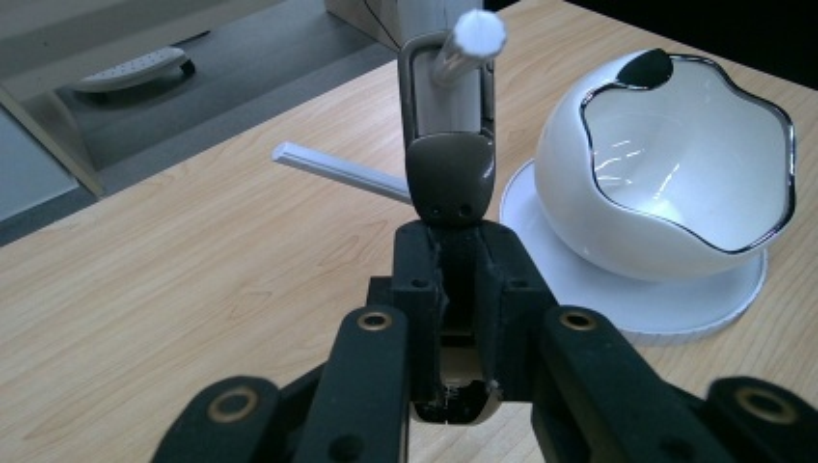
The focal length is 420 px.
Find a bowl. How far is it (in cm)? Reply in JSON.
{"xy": [666, 157], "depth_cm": 27.5}
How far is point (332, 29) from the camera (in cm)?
181.4
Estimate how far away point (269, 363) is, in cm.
25.9
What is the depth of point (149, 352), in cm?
27.1
